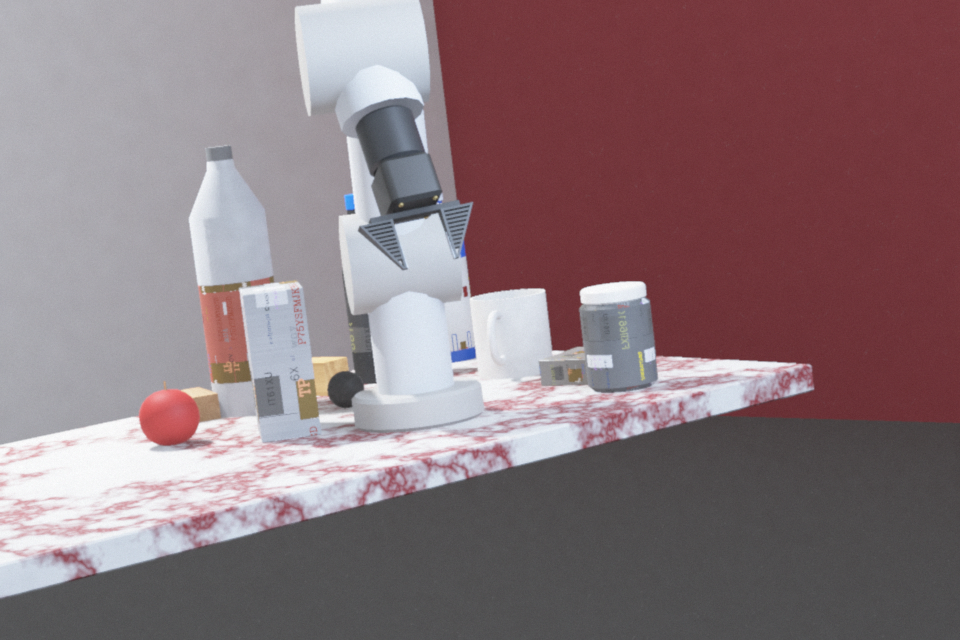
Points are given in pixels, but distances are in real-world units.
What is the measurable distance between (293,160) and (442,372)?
171.80 inches

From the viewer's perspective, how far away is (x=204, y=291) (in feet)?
8.199

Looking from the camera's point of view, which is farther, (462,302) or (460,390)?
(462,302)

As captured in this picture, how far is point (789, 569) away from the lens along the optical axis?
4529 millimetres

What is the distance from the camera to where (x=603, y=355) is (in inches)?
92.17

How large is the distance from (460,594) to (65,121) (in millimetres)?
2068

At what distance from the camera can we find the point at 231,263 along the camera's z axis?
2479 mm

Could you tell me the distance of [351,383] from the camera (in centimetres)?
245.0

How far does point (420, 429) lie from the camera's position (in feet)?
7.394

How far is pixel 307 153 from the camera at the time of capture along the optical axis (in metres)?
6.627

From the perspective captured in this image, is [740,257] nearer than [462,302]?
No

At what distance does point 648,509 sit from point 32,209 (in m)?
1.903

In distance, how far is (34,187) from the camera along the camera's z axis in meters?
5.908

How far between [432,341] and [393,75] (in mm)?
346

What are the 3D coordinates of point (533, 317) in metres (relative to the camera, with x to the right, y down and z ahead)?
(0.063, -0.003, 2.551)

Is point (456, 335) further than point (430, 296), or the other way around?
point (456, 335)

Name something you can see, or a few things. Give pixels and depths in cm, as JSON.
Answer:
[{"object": "jar", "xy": [618, 337], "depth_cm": 233.4}, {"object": "bottle", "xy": [228, 269], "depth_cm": 248.0}]

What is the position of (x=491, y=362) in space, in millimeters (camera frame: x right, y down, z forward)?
(14, 50, 2557)
